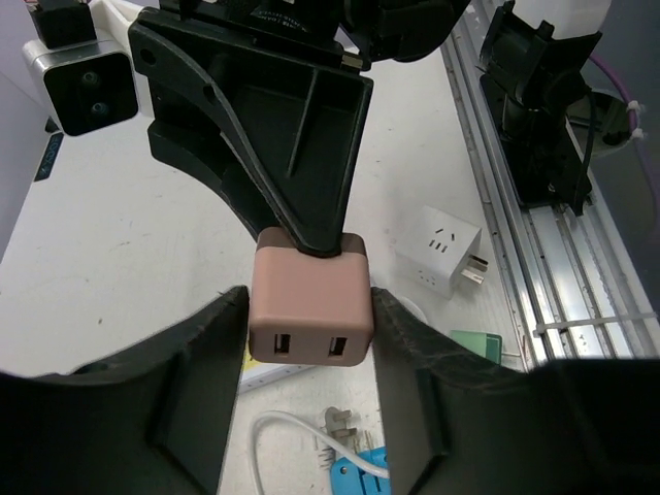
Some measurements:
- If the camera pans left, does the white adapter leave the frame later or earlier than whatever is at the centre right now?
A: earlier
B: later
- A
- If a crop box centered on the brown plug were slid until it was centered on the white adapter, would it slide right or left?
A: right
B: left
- A
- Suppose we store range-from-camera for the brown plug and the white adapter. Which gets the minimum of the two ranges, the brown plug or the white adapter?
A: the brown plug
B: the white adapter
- A
